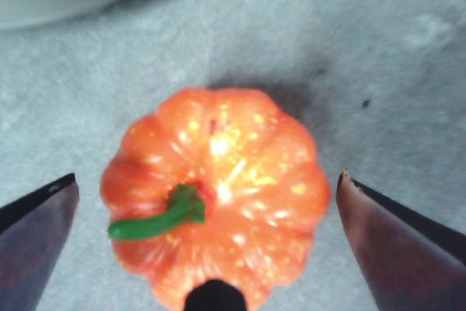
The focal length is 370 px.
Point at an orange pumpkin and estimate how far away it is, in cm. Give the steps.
Pixel: (214, 189)
Edges: (125, 267), (307, 132)
Span in pixels = sqrt((307 - 125)^2 + (267 - 132)^2) = 227 px
Actual span ≈ 7.6 cm
Depth = focal length * actual span / span in pixels = 370 * 7.6 / 227 = 12.4 cm
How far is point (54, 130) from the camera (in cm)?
18.0
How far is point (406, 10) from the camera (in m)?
0.171
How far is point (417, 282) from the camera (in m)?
0.092
